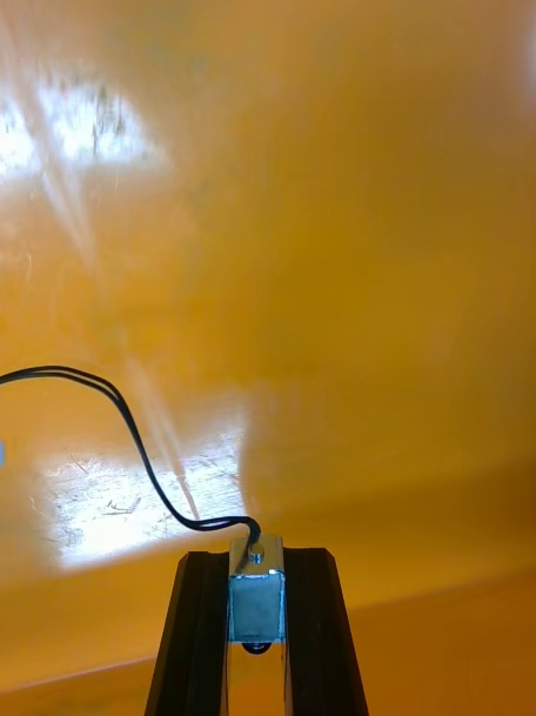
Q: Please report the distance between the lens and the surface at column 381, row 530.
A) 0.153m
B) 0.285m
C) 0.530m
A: A)
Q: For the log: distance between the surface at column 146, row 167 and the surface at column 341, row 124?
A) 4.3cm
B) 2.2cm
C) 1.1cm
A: A)
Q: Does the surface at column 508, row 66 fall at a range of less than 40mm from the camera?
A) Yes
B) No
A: B)
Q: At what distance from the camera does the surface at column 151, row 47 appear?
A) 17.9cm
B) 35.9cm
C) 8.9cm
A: C)
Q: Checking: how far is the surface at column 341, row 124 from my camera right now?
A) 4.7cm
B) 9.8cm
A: B)
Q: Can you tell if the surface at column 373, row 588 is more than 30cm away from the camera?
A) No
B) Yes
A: A)
